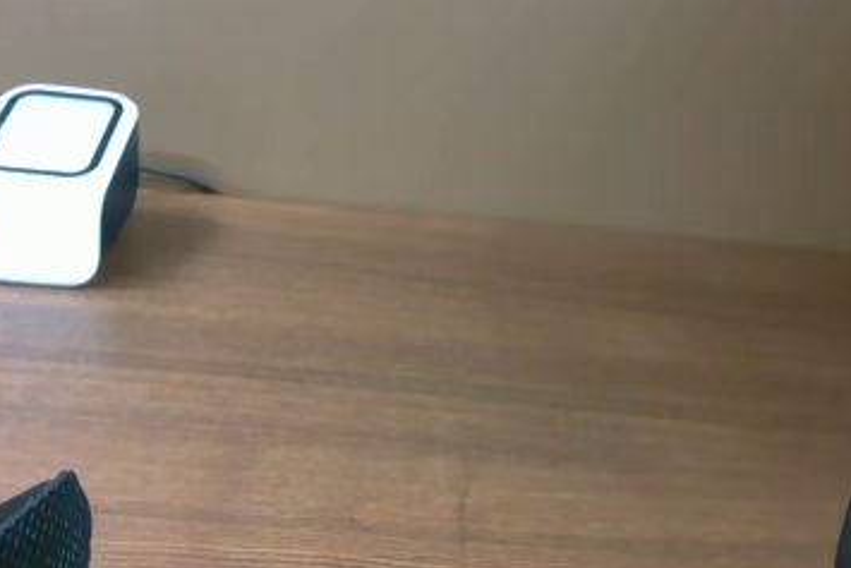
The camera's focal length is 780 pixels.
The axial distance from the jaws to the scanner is 34.9 centimeters.
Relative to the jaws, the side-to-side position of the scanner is 25.0 centimeters to the left.
